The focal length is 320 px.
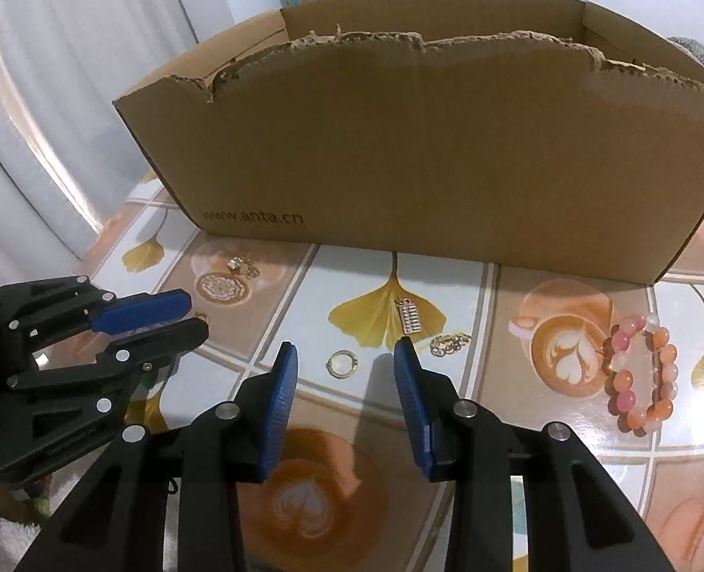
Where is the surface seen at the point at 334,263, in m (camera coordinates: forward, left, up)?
(0.171, 0.009, 0.012)

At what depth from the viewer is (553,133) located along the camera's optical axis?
8.3 centimetres

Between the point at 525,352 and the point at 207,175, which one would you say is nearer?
the point at 525,352

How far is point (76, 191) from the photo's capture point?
0.840m

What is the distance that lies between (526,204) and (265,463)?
125 mm

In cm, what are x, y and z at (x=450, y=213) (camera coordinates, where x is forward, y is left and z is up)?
(13.1, -4.2, 3.1)

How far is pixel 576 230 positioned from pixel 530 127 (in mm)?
56

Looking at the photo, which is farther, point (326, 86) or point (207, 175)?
point (207, 175)

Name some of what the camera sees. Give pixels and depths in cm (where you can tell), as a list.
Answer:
- abacus-shaped charm (411, 316): 14.4 cm
- box (426, 145): 10.5 cm
- pink bead bracelet (641, 376)

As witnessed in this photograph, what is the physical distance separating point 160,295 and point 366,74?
149 millimetres

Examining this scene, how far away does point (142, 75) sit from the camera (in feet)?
3.107

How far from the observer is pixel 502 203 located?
0.117 metres

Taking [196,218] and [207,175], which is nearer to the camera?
[207,175]

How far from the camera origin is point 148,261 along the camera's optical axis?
20.7 cm

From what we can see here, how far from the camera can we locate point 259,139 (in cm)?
12.2

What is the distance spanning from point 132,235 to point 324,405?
0.228 m

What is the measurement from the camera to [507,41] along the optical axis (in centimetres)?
6.3

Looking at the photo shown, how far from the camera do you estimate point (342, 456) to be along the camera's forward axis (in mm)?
114
